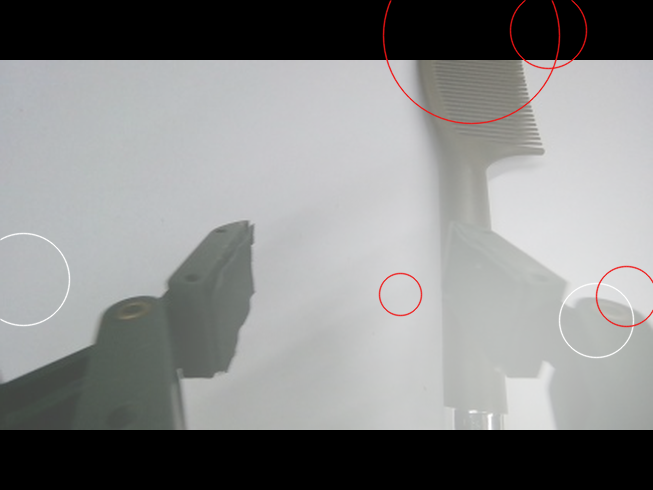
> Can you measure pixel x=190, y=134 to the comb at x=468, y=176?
5.2 inches
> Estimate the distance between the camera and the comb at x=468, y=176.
5.5 inches
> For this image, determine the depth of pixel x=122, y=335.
2.4 inches
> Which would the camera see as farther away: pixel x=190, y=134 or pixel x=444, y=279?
Pixel x=190, y=134
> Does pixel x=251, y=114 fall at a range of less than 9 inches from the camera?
Yes
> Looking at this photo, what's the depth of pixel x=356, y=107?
6.5 inches
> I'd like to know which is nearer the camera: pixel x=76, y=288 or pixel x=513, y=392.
Pixel x=513, y=392
